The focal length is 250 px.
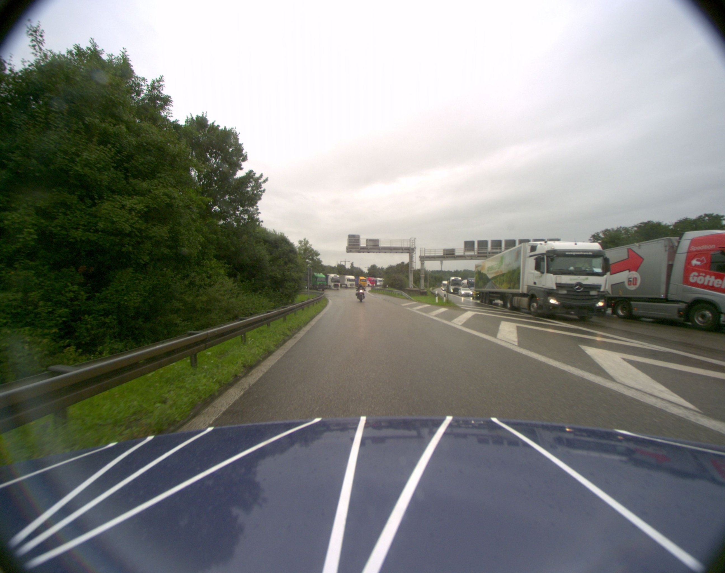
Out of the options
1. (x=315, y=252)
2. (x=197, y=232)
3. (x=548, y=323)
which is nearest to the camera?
(x=548, y=323)

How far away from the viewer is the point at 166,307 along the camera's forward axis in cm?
995

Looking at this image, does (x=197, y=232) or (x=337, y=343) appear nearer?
(x=337, y=343)

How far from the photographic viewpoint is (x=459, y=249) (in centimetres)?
3939

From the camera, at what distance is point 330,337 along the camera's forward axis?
8.32m

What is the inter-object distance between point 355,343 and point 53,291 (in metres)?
7.42

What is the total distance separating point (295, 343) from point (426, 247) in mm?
35087

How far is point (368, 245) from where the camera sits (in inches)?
1278

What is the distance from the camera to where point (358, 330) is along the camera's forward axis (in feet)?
31.3

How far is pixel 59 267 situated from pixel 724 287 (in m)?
21.9

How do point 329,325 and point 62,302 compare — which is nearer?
point 62,302

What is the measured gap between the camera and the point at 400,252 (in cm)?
3380

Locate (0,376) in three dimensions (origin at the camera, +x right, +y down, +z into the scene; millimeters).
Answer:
(-6812, 1630, 4775)

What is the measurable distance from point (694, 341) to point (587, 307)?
14.1 feet

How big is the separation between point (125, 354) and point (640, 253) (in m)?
21.8

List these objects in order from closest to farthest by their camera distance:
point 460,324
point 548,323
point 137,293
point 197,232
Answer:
point 137,293 → point 460,324 → point 548,323 → point 197,232

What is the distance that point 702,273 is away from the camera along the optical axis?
975 cm

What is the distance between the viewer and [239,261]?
17.0 m

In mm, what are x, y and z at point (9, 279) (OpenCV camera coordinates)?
(-8099, -234, 5819)

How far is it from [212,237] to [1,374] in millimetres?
9225

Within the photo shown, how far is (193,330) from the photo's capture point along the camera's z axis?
10341 mm

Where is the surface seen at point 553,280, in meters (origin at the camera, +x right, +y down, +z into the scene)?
(8.71, -0.42, 11.69)
